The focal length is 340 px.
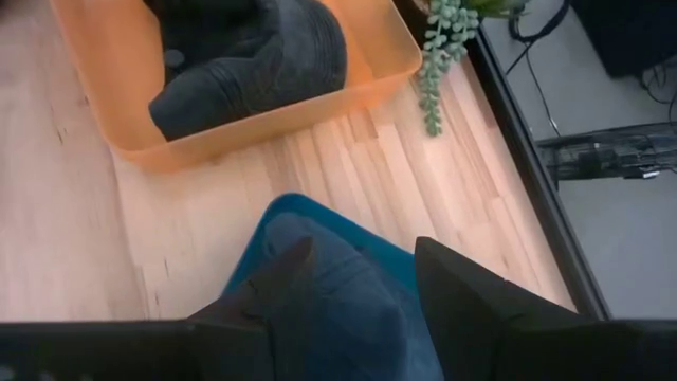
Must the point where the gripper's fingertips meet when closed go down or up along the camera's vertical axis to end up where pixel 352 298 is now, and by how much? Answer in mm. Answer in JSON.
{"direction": "down", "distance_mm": 44}

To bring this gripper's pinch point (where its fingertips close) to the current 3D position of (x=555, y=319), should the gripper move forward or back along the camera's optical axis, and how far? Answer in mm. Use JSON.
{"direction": "back", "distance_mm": 50}

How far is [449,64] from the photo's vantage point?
35.9 centimetres

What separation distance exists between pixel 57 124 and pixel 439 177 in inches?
13.35

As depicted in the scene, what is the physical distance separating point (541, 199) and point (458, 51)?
0.617ft

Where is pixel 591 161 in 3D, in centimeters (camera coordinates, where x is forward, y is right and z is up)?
(120.7, 90.8, 11.0)

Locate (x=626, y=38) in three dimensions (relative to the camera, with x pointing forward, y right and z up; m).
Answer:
(1.904, 1.628, 0.862)

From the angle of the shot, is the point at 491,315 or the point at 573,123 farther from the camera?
the point at 573,123

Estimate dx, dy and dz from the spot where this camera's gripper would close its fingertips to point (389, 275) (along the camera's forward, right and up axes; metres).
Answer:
(0.148, 0.029, -0.044)

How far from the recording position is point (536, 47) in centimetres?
189.7

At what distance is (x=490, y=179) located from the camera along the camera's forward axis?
0.378 metres

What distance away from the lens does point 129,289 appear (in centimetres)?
24.7

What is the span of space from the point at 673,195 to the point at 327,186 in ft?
8.451

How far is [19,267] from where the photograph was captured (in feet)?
0.763

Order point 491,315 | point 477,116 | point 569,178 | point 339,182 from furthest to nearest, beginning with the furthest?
point 569,178 → point 477,116 → point 339,182 → point 491,315

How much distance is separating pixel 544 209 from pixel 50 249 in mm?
459

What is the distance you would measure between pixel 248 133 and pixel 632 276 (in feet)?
7.153

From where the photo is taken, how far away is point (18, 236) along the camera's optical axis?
0.778ft

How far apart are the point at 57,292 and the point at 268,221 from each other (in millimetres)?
158

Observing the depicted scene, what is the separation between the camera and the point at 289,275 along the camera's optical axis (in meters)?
0.074

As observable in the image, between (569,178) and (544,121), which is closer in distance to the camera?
(569,178)

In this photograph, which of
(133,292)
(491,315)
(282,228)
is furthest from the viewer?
(133,292)

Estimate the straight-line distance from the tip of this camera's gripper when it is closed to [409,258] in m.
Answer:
0.147

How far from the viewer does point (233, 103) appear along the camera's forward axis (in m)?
0.245

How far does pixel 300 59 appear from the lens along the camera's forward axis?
0.930 ft

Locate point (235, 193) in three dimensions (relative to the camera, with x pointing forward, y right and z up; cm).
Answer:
(28.9, -8.5, -0.1)

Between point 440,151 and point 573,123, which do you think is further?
point 573,123
